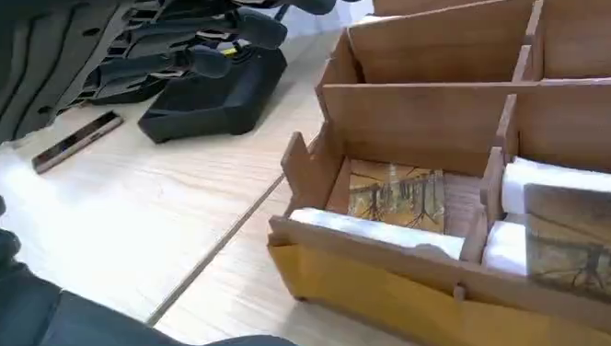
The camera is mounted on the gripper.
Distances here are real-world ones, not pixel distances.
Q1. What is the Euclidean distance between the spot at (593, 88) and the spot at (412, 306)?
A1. About 109 millimeters.

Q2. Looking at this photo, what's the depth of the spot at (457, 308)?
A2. Roughly 160 millimeters from the viewpoint.

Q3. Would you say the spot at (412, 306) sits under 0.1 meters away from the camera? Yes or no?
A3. No.

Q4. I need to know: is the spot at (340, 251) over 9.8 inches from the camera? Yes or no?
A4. No.

